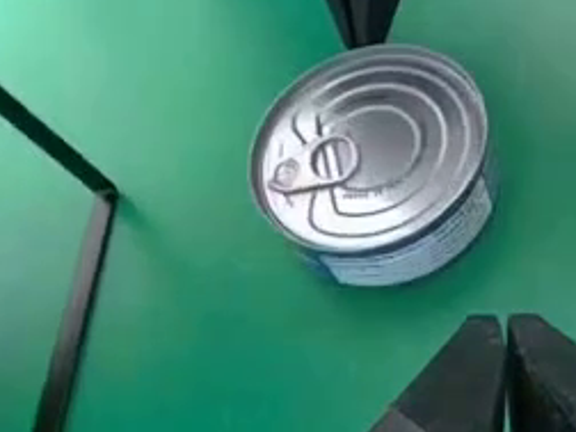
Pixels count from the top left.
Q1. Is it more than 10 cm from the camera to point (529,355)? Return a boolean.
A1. False

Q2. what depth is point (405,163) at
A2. 24.2 cm

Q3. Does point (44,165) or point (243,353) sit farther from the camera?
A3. Point (44,165)

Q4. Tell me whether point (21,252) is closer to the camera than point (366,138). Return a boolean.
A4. False

